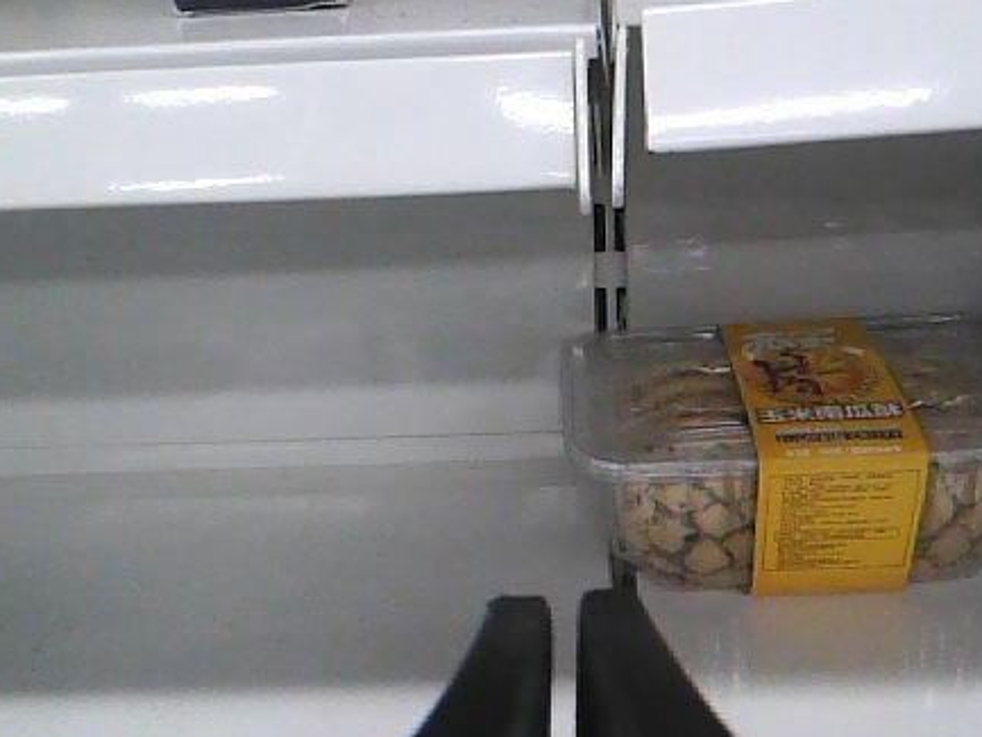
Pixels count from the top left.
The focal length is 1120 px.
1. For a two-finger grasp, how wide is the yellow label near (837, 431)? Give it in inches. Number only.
2.8
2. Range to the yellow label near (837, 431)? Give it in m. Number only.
0.499
